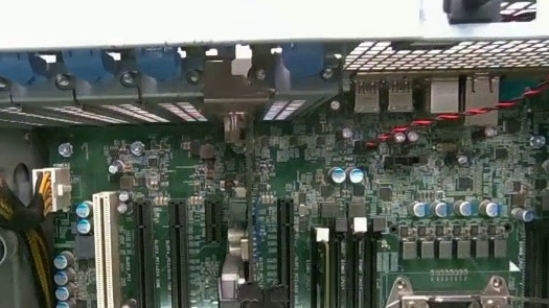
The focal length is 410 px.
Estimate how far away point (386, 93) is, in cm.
22.2
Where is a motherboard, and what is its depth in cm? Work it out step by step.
Pixel: (396, 235)
Edge pixels: (56, 213), (529, 233)
Apparent size = √((529 − 56)² + (233 − 213)²) = 473 px
Actual size ≈ 27.6 cm
Depth = focal length × actual size / apparent size = 410 × 27.6 / 473 = 23.9 cm
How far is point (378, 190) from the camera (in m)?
0.236
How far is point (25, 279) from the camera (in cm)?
22.4
